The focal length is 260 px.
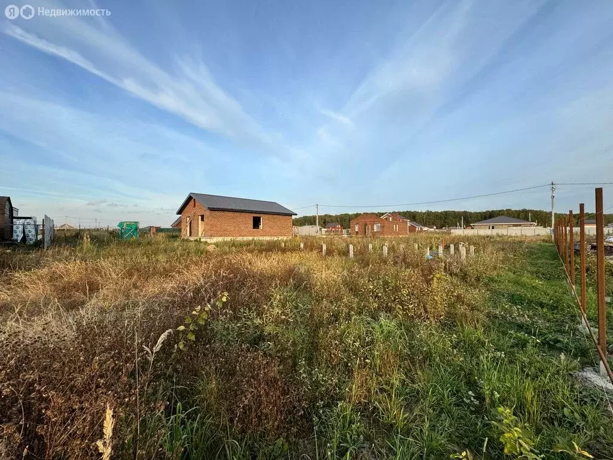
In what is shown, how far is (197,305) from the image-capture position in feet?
11.2

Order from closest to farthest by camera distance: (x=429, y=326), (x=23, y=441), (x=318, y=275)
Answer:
(x=23, y=441) < (x=429, y=326) < (x=318, y=275)

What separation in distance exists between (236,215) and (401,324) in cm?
1933

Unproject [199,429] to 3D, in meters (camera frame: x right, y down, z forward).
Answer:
(-0.74, 1.38, 1.83)

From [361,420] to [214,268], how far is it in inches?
166

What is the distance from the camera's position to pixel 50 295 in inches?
159

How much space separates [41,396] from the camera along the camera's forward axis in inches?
60.2

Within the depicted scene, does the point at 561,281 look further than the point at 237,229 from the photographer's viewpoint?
No

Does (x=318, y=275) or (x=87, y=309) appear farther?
(x=318, y=275)

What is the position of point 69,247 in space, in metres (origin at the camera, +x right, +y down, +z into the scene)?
(-7.98, 0.59, 8.91)

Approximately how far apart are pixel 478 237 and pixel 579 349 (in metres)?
21.1

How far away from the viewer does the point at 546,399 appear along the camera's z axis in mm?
2230

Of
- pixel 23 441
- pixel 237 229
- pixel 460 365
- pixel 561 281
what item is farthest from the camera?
pixel 237 229

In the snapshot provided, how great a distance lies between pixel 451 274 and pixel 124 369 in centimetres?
720

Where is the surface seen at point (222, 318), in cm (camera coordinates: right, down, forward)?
(-99, 105, 314)

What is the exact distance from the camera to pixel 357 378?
240cm

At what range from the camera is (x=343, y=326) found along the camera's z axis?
3.23m

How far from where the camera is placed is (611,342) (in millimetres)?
3293

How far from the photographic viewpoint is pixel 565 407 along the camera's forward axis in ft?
7.07

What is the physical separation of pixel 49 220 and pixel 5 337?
46.6ft

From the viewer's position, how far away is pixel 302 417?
2102 mm

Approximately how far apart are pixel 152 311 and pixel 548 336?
499cm

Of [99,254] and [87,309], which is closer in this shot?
[87,309]
